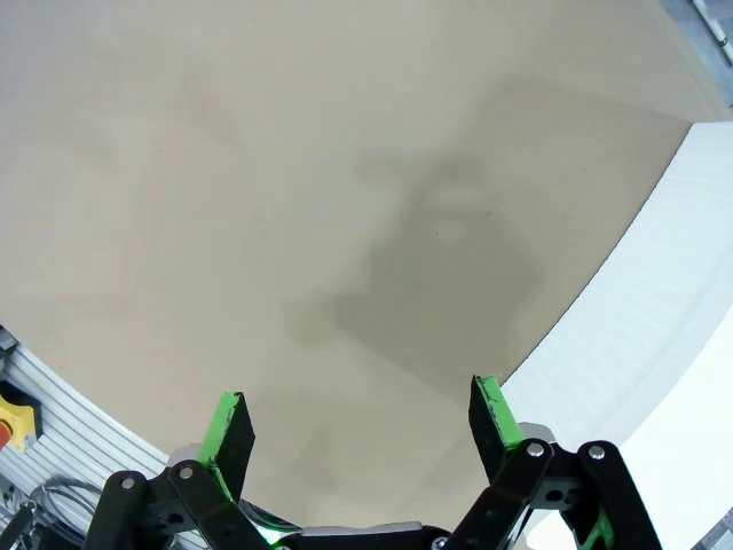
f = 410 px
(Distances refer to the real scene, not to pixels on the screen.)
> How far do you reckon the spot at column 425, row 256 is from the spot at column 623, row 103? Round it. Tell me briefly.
About 20 cm, straight-line.
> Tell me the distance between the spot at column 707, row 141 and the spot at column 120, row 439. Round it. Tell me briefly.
roughly 74 cm
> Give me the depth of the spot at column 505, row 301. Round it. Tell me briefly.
Approximately 30 cm.
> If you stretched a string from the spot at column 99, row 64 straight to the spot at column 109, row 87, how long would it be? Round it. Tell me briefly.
About 2 cm.
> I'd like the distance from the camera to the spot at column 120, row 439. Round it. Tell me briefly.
I'd estimate 48 cm.
